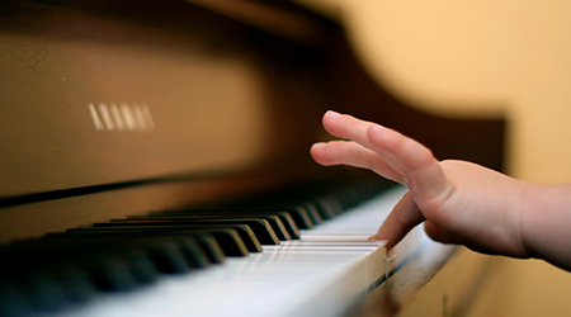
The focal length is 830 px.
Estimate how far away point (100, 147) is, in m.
0.420
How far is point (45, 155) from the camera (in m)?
0.386
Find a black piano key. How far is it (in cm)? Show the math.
Location: (221, 233)
Endpoints: (66, 231), (259, 244)
Size in the image = sqrt((259 - 66)^2 + (244 - 231)^2) = 193 px
Actual size ≈ 8.8 cm
Depth = focal length * actual size / size in the image = 830 * 8.8 / 193 = 37.8 cm
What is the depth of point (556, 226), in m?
0.403
